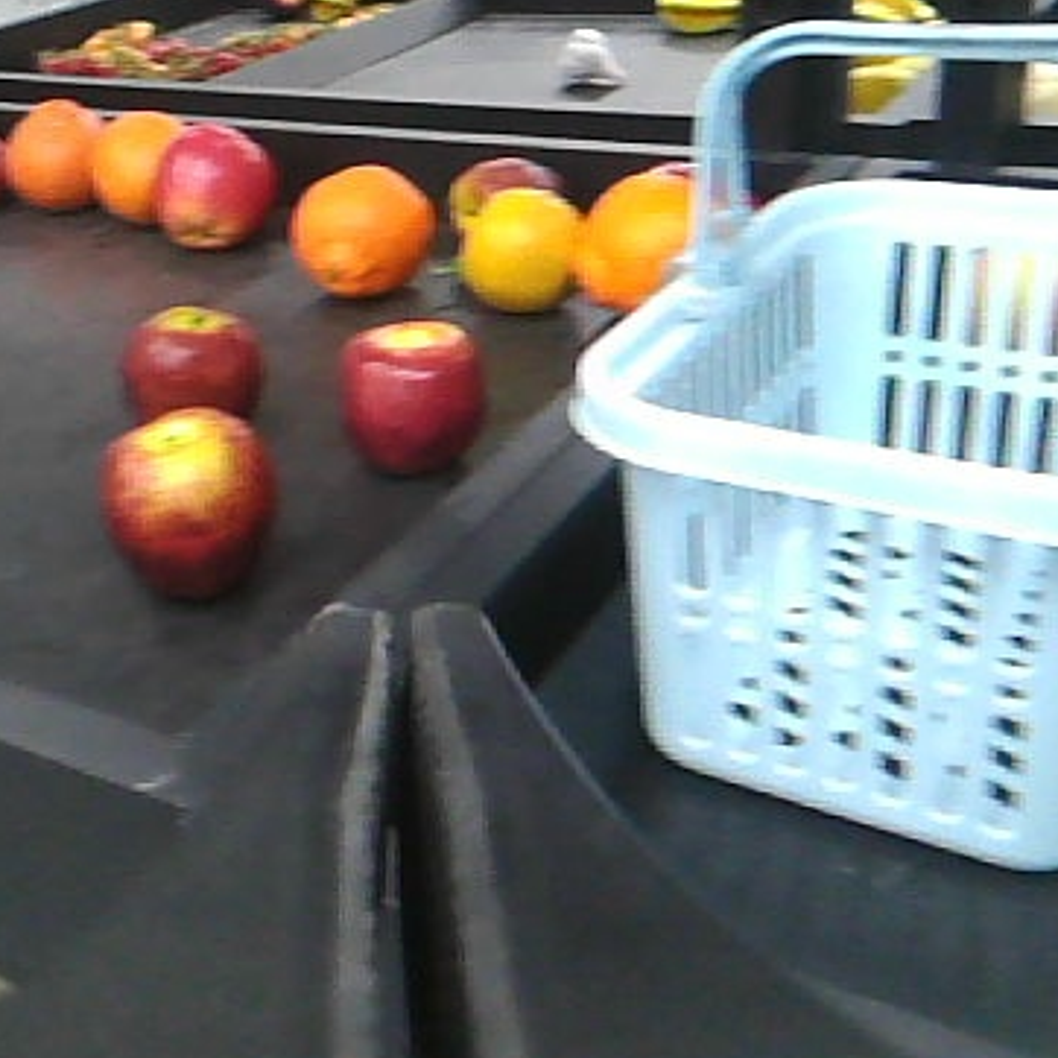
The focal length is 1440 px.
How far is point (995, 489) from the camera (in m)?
0.396
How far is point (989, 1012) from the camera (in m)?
0.420
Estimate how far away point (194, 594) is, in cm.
65.1
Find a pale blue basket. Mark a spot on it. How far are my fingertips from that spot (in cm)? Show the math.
Where the fingertips would meet: at (396, 716), depth ≈ 12.0 cm
Pale blue basket: at (945, 492), depth ≈ 40.4 cm
Ahead = object depth - fingertip depth = 40.4 - 12.0 = 28.4 cm
Right of the fingertips ≈ 15.3 cm
Down from the fingertips ≈ 0.8 cm
Straight-line distance = √(ahead² + right² + down²) = √(28.4² + 15.3² + 0.8²) = 32.3 cm
